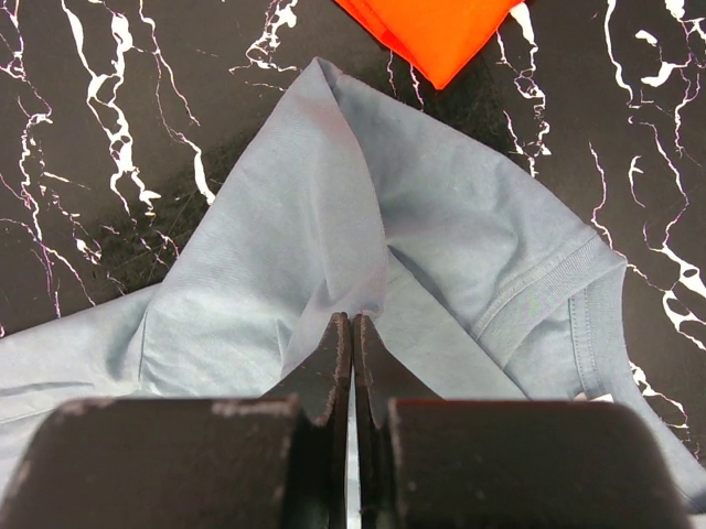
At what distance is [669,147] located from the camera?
227 millimetres

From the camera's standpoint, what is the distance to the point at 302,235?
0.770ft

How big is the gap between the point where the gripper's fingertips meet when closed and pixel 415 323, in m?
0.107

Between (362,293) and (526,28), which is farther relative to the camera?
(526,28)

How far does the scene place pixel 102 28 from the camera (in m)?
0.252

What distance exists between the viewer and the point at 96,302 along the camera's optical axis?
277 mm

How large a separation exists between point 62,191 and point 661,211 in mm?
353

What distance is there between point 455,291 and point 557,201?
7.3 cm

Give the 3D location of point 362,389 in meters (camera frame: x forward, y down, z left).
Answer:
(0.087, 0.024, -0.001)

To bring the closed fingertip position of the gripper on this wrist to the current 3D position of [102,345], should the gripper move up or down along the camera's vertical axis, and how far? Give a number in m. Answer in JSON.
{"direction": "down", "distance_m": 0.027}

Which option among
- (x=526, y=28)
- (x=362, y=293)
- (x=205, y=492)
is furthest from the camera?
(x=526, y=28)

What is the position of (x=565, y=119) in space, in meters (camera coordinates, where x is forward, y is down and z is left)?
(0.231, -0.081, -0.112)

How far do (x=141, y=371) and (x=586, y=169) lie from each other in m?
0.282

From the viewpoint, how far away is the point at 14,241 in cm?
27.8

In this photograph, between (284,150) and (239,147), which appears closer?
(284,150)

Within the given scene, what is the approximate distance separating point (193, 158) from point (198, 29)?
0.073m

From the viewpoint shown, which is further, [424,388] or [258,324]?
[258,324]

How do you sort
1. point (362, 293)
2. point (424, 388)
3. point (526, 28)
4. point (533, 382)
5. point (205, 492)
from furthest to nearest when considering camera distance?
point (533, 382), point (526, 28), point (362, 293), point (424, 388), point (205, 492)

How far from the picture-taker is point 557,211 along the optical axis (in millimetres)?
226

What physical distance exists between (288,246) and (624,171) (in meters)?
0.187

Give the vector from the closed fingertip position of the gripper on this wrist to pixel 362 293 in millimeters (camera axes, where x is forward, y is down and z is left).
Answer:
(43, -8, -4)

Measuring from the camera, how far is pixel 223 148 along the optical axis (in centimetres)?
25.4

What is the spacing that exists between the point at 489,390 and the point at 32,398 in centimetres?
29.5

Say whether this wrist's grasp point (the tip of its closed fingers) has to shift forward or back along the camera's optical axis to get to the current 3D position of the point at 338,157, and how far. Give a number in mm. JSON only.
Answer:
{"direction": "forward", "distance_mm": 64}

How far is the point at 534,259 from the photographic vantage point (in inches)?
9.23

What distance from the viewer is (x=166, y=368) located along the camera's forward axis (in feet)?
0.855

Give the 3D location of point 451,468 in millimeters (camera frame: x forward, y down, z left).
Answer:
(31, 14, -7)
